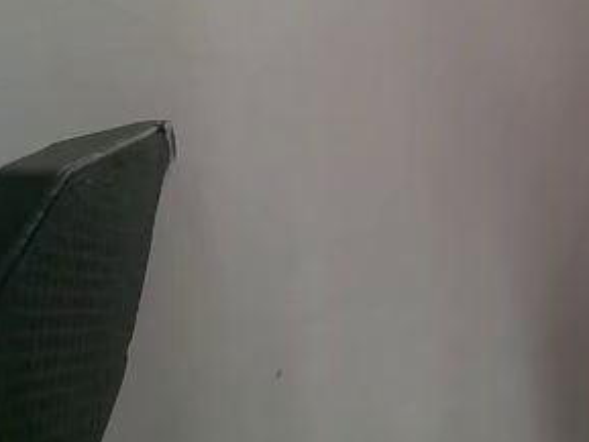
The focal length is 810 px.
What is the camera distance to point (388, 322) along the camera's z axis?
99 millimetres

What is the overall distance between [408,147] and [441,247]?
0.01 m

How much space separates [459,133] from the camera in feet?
0.37

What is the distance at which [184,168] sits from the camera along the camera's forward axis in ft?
0.35

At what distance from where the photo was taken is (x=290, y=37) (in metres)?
0.12

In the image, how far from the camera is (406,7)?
122 mm

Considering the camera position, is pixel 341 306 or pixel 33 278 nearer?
pixel 33 278

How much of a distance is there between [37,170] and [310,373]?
0.130 feet

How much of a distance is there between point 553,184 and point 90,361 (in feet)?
0.21

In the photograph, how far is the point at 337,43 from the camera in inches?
4.65

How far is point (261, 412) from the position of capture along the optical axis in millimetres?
93

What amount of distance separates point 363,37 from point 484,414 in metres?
0.06

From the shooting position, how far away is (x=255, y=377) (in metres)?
0.10

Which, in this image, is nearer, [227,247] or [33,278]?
[33,278]

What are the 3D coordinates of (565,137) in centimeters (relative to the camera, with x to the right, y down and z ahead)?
(3.9, -1.2, 11.3)

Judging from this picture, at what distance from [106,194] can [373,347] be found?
3.6cm

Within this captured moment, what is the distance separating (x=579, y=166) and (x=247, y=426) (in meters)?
0.06

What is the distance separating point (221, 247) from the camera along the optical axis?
10.2cm

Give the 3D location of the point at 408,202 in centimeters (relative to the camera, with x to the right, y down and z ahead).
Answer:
(1.5, -0.2, 10.7)

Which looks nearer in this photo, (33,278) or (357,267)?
(33,278)

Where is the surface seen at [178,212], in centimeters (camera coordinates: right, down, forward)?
(-1.4, -0.1, 10.3)
